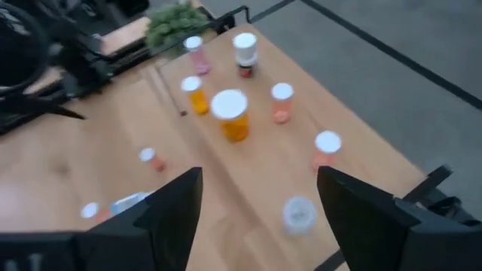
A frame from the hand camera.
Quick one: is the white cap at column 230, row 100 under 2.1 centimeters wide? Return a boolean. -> false
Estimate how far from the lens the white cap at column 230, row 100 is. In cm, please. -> 30.4 centimeters
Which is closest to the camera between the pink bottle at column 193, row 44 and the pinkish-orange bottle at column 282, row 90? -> the pinkish-orange bottle
